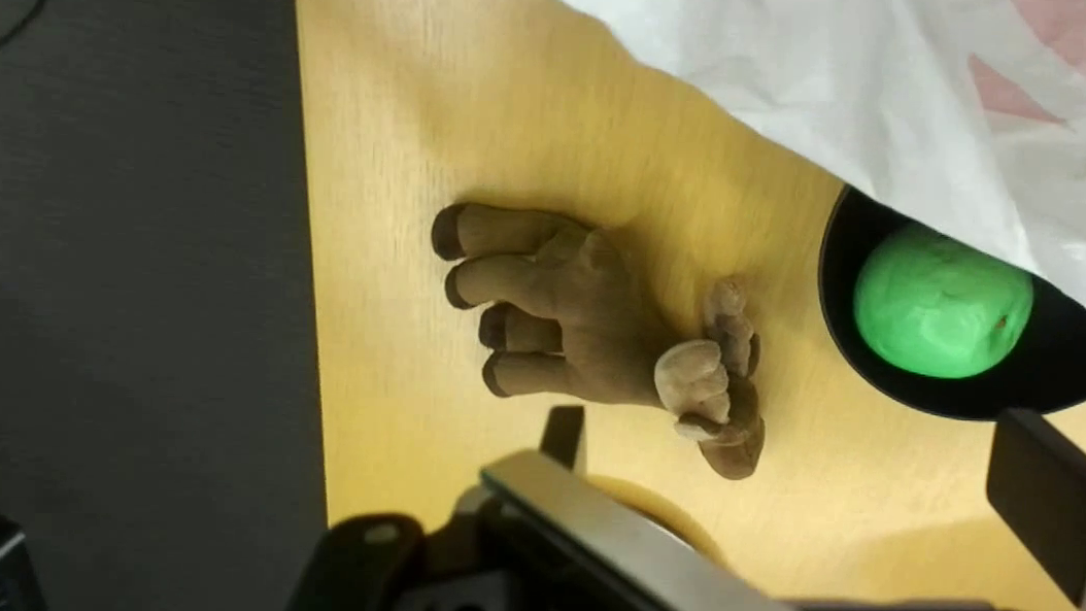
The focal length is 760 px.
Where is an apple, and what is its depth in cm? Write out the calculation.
Location: (943, 302)
Edges: (858, 273), (1016, 344)
Size in the image = sqrt((1016 - 858)^2 + (344 - 273)^2) = 173 px
Physical size: about 7.7 cm
Depth = focal length * physical size / size in the image = 760 * 7.7 / 173 = 33.8 cm
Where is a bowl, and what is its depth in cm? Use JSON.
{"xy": [1067, 365], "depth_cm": 39.2}
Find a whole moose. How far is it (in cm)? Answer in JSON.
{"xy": [595, 312], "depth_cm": 40.8}
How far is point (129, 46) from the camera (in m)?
1.498
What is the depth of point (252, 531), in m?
2.278
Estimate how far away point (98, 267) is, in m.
1.812
